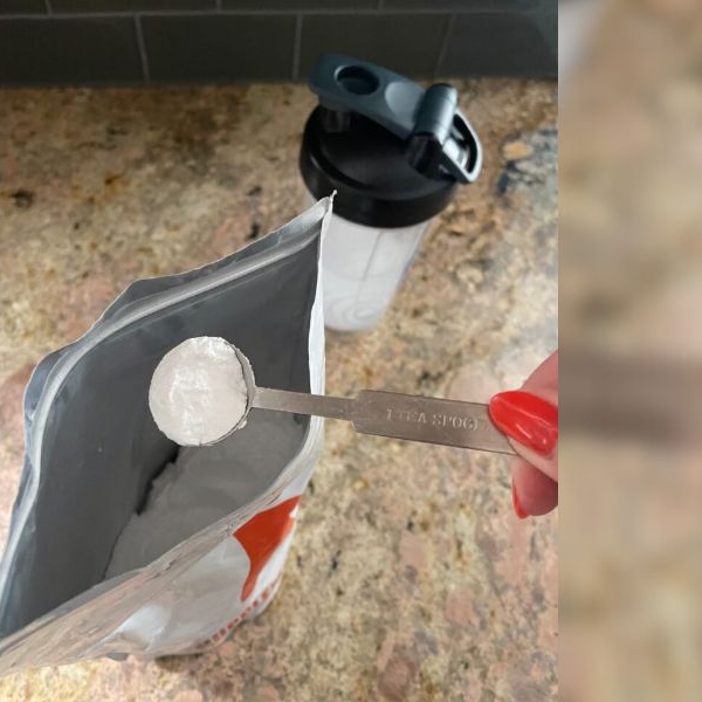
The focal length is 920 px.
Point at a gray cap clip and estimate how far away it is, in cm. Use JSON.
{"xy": [400, 114], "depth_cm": 41.6}
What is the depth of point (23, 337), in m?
0.535
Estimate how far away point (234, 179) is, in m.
0.583
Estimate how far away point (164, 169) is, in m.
0.584
